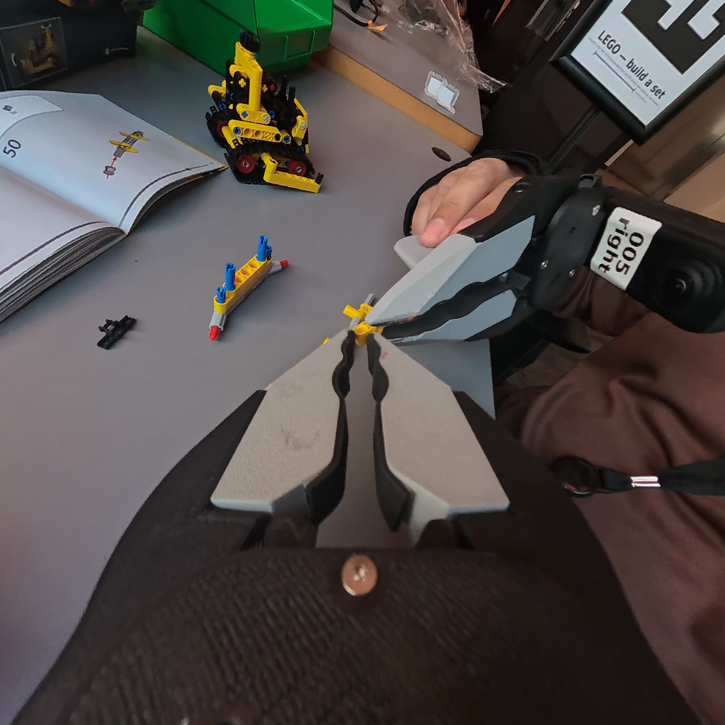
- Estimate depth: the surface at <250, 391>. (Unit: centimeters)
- About 16.7 centimeters.
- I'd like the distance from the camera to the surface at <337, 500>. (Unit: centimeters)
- Somewhere near 7.7 centimeters.
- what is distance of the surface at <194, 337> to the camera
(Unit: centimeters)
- Roughly 17.1 centimeters from the viewpoint.
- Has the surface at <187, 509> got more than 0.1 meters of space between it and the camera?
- Nope
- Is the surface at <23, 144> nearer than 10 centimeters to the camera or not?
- Nope
